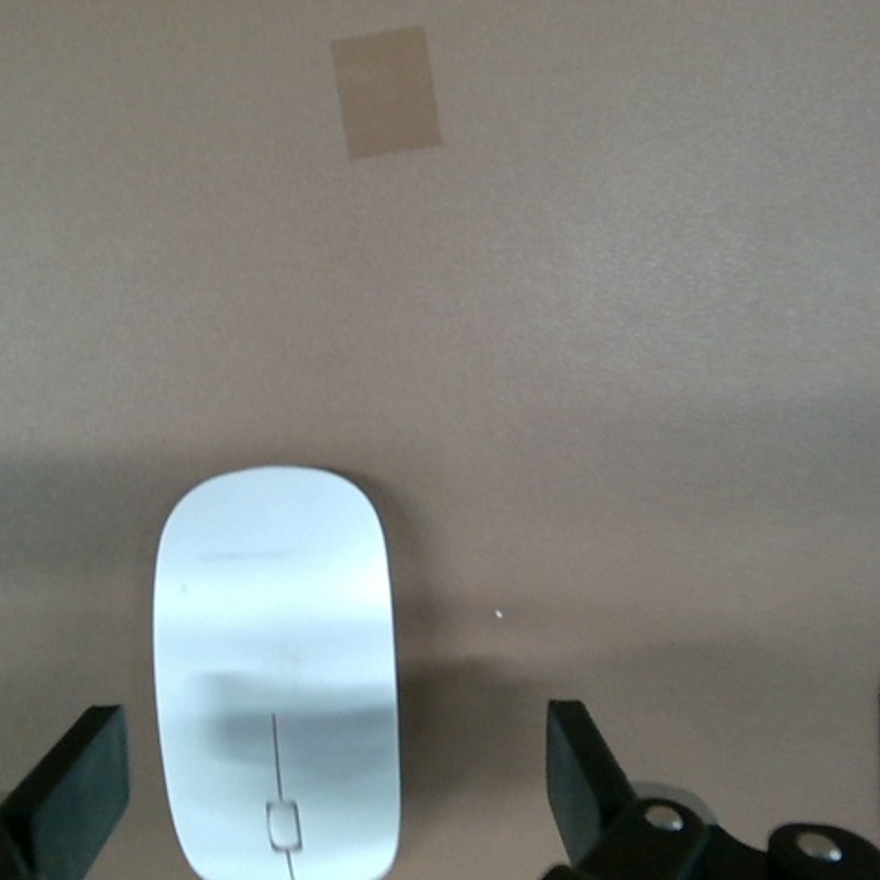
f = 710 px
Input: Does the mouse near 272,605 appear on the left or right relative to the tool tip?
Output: left
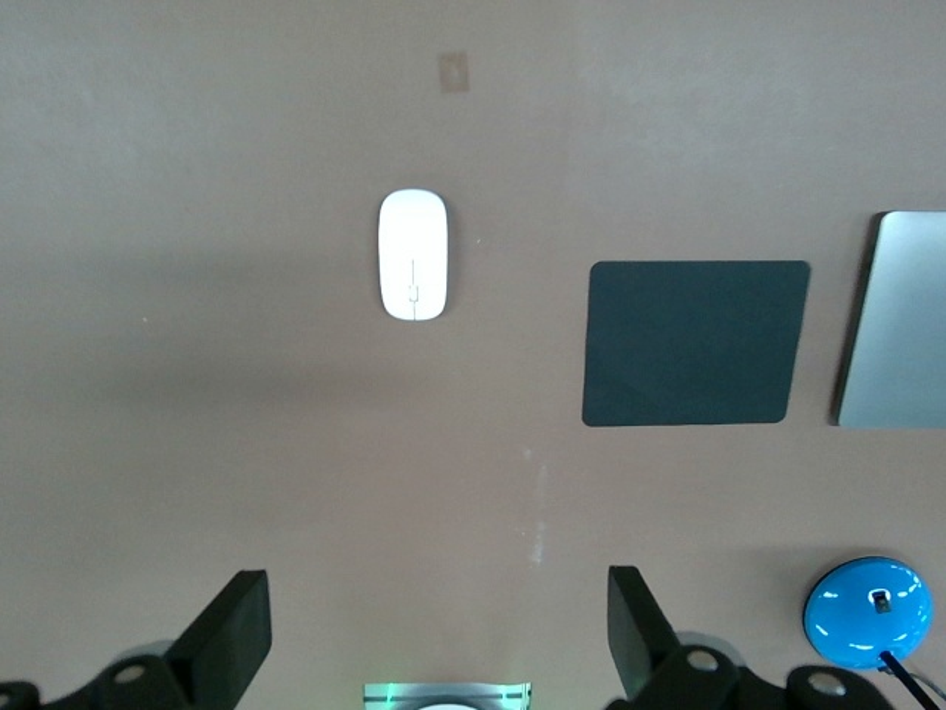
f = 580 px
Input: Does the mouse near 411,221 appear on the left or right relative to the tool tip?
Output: left
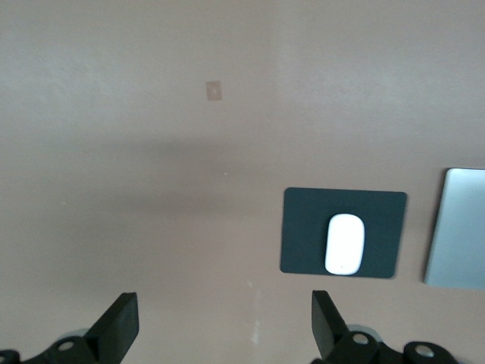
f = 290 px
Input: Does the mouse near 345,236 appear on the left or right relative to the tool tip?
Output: right
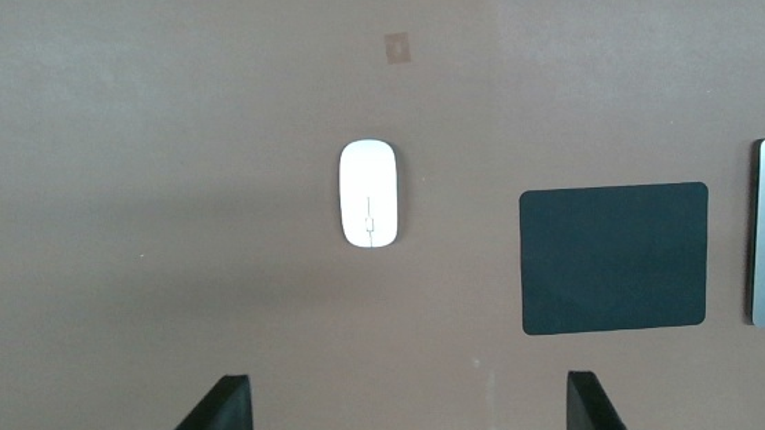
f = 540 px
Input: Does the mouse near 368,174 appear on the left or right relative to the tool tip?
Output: left
